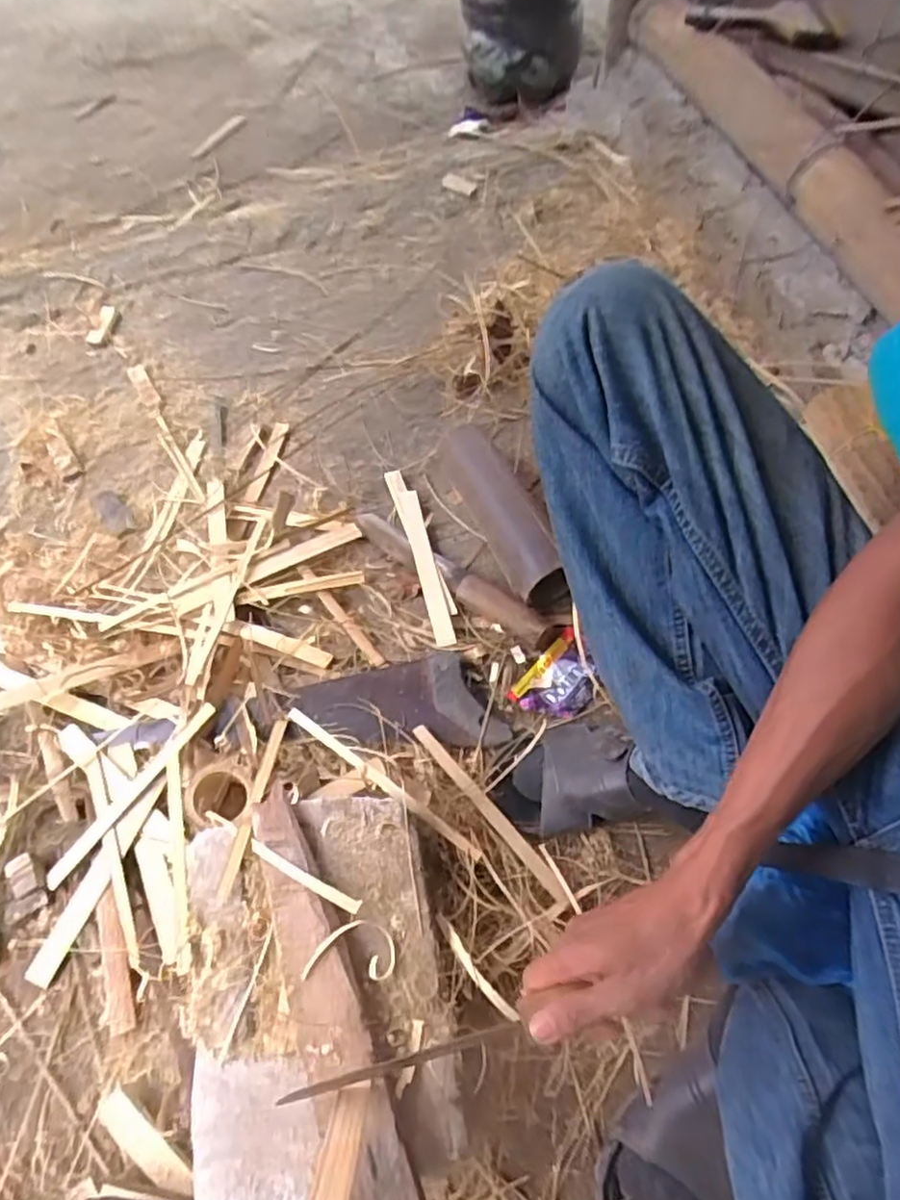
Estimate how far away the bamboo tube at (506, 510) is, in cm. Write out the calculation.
Edge pixels: (456, 428), (568, 618)
Physical size across the view: about 26.6 cm
Apparent size = sqrt((568 - 456)^2 + (618 - 428)^2) = 221 px
Focal length: about 660 px
Distance = focal length * physical size / apparent size = 660 * 26.6 / 221 = 79.4 cm
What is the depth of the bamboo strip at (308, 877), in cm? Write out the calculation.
Edge pixels: (250, 840), (357, 913)
Physical size across the view: about 10.6 cm
Apparent size = sqrt((357 - 250)^2 + (913 - 840)^2) = 130 px
Distance = focal length * physical size / apparent size = 660 * 10.6 / 130 = 53.8 cm
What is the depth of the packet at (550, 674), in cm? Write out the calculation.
Edge pixels: (511, 705), (578, 640)
Physical size across the view: about 10.3 cm
Apparent size = sqrt((578 - 511)^2 + (705 - 640)^2) = 93 px
Distance = focal length * physical size / apparent size = 660 * 10.3 / 93 = 73.1 cm
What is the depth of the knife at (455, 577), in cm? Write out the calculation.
Edge pixels: (355, 518), (550, 643)
Physical size across the view: about 27.1 cm
Apparent size = sqrt((550 - 355)^2 + (643 - 518)^2) = 232 px
Distance = focal length * physical size / apparent size = 660 * 27.1 / 232 = 77.1 cm
